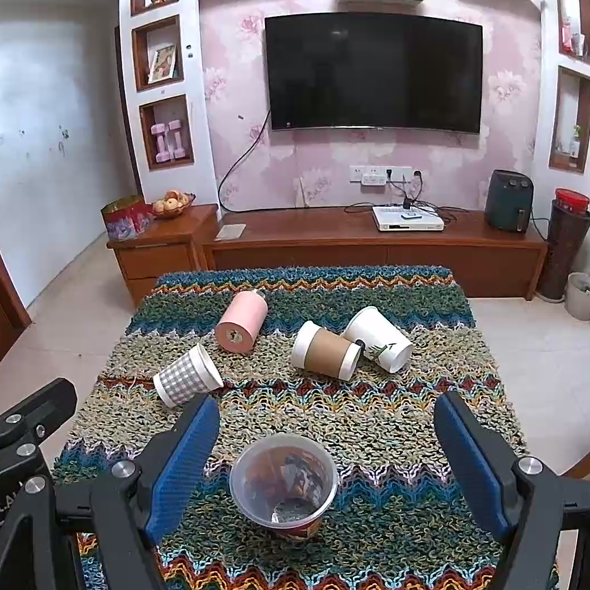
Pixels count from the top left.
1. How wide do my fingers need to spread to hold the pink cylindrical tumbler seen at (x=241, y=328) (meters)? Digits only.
0.062
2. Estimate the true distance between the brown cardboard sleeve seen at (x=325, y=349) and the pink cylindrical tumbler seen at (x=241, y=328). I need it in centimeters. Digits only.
13.7
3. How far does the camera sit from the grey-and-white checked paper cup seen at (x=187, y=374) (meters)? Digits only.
0.423
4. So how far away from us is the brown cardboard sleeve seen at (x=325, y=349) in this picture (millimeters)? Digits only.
457
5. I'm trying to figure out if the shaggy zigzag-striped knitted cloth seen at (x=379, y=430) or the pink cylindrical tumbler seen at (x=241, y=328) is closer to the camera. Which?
shaggy zigzag-striped knitted cloth
